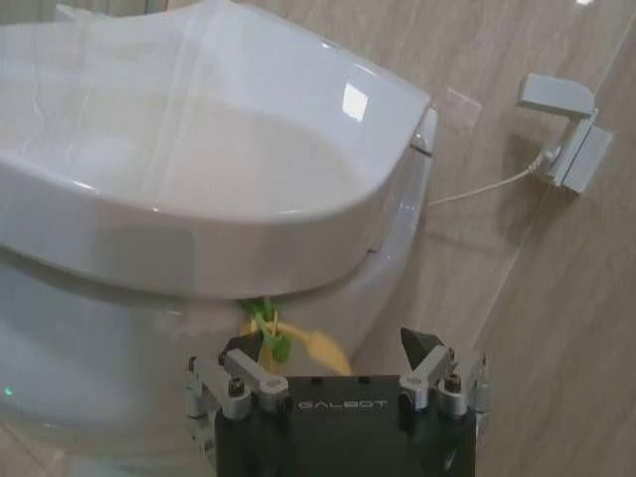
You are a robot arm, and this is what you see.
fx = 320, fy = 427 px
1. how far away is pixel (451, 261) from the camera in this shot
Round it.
Roughly 75 centimetres from the viewpoint.
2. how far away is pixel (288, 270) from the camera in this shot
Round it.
Roughly 21 centimetres from the viewpoint.
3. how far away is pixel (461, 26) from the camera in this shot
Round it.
Roughly 71 centimetres from the viewpoint.
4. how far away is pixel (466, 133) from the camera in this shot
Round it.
Roughly 74 centimetres from the viewpoint.
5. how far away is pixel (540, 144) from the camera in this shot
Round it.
Roughly 70 centimetres from the viewpoint.
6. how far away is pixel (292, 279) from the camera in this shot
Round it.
Roughly 21 centimetres from the viewpoint.
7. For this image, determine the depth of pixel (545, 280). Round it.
57 centimetres from the camera.
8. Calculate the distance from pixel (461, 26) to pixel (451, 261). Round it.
They're about 40 centimetres apart.
